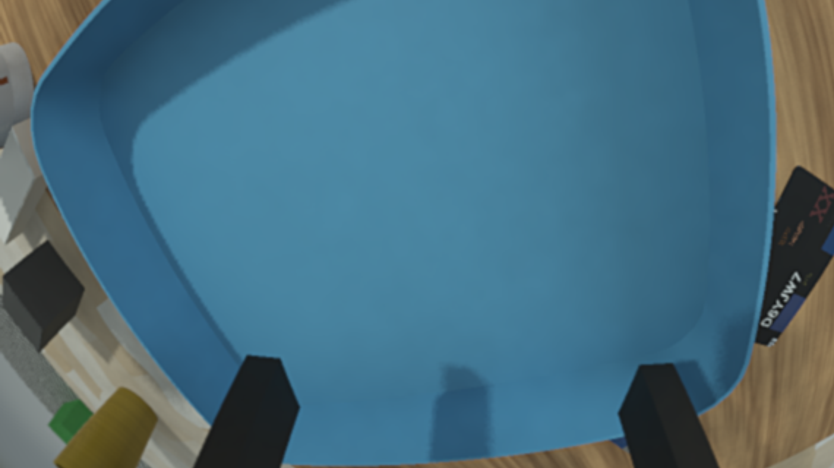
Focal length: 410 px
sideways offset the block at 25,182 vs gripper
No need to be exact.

left 24 cm

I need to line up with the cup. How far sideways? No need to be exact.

left 26 cm

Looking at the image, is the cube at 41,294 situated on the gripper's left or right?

left

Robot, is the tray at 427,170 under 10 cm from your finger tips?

yes

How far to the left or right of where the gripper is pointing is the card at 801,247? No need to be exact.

right 15 cm

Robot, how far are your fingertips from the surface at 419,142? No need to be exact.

around 8 cm

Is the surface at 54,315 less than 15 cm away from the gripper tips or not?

no

